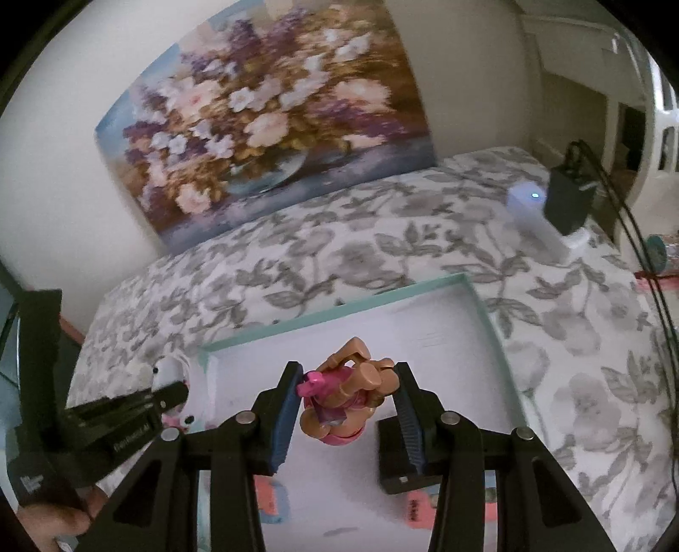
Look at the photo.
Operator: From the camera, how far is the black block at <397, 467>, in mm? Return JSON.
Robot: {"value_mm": 132}
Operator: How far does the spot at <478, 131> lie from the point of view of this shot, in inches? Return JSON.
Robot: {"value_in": 14.5}
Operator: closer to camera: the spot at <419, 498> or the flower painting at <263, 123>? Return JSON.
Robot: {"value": "spot at <419, 498>"}
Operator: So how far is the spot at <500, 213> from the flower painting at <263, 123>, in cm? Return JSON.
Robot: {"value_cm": 36.5}
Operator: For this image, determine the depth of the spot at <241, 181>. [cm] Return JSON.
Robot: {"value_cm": 39.8}
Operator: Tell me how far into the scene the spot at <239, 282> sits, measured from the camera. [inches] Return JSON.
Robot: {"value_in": 14.0}
